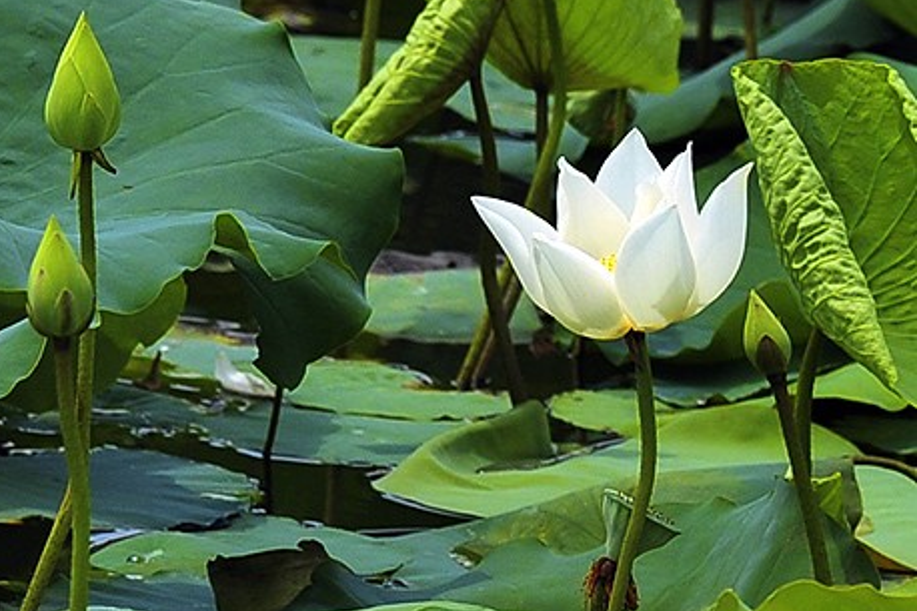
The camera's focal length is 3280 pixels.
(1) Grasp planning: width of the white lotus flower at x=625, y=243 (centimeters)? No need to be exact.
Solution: 15
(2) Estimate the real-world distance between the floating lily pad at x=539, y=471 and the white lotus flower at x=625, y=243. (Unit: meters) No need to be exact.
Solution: 0.80
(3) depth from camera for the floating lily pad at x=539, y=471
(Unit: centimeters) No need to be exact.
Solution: 277
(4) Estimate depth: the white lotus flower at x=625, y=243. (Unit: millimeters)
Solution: 1991
